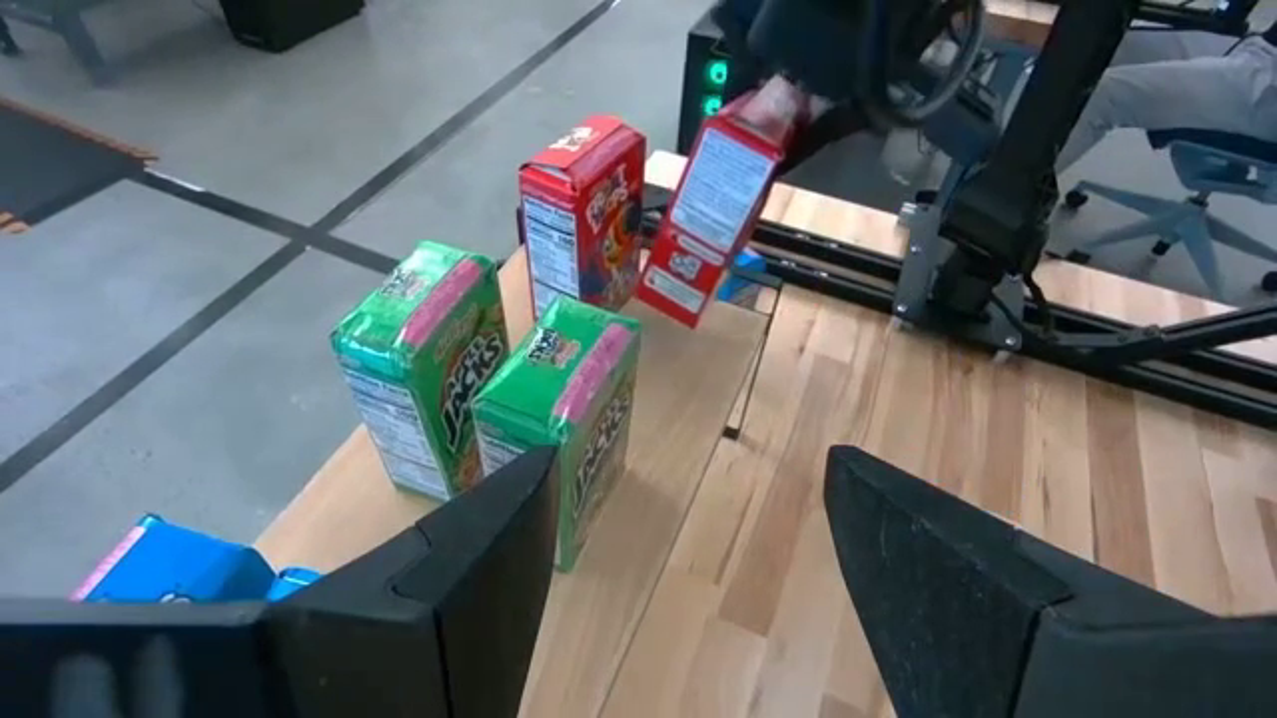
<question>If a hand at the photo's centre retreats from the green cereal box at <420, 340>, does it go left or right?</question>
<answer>right</answer>
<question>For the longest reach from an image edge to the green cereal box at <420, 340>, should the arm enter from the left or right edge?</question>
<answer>right</answer>
